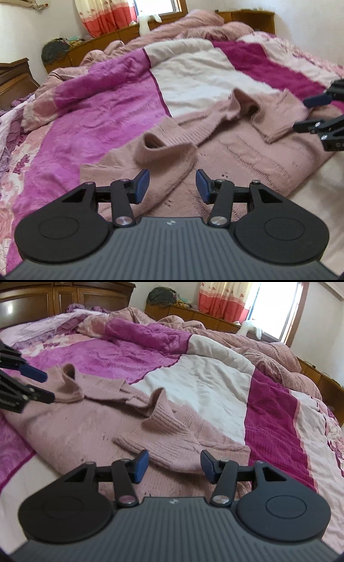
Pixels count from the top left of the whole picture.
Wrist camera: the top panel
<question>Judging from the image, how far is the bed at x=107, y=120 from the surface at x=152, y=201?</question>
<answer>~29.7 cm</answer>
<question>Estimate depth: the surface at x=152, y=201.</question>
<answer>~16.6 cm</answer>
<question>What distance separates the surface at x=260, y=55 from the camera?</question>
<answer>~49.8 cm</answer>
<question>Is the bed at x=107, y=120 at less than 90 cm from the camera?</question>
<answer>yep</answer>
<question>Estimate how far from the lens the surface at x=285, y=158 is.</question>
<answer>~16.0 cm</answer>
<question>Who is nearer to the camera, the surface at x=257, y=149 or the surface at x=216, y=245?</question>
<answer>the surface at x=216, y=245</answer>
<question>Report the depth value at the surface at x=177, y=171.</question>
<answer>~18.9 cm</answer>
